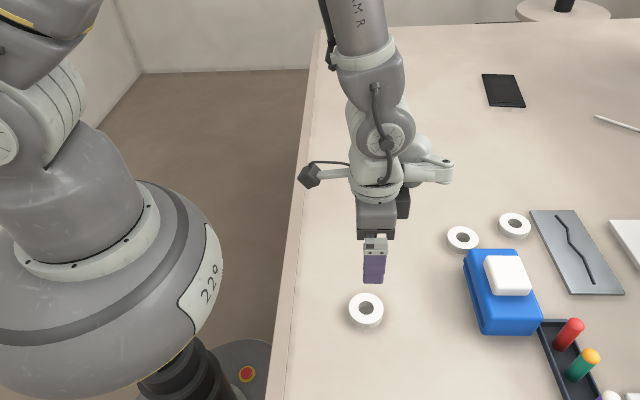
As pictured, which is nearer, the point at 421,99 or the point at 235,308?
the point at 421,99

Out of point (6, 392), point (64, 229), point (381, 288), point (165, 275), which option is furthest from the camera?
point (6, 392)

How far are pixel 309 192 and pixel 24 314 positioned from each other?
633mm

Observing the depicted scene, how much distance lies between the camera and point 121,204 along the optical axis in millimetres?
447

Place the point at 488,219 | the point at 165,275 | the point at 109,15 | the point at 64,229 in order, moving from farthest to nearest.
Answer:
the point at 109,15
the point at 488,219
the point at 165,275
the point at 64,229

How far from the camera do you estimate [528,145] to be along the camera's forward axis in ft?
3.48

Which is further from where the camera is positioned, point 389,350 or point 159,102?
point 159,102

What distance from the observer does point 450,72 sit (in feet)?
4.58

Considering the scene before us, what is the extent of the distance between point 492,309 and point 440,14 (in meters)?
2.75

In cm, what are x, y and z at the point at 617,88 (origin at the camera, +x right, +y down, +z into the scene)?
(97.8, -36.6, 125.8)

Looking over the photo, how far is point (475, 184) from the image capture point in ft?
3.14

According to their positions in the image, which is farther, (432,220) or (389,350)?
(432,220)

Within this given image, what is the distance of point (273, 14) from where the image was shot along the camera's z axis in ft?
9.43

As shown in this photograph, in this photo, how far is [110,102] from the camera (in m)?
2.81

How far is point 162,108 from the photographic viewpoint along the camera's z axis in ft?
9.19

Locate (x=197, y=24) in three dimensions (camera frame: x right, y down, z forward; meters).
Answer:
(-0.944, -1.352, 2.948)

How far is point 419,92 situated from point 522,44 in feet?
1.95

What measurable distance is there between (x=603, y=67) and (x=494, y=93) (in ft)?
1.56

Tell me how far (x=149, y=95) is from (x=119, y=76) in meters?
0.26

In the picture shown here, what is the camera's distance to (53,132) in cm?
35.5

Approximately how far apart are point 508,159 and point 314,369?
29.41 inches

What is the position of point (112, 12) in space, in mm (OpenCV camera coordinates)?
(-1544, -1395, 2847)

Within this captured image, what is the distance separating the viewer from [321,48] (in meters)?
1.61
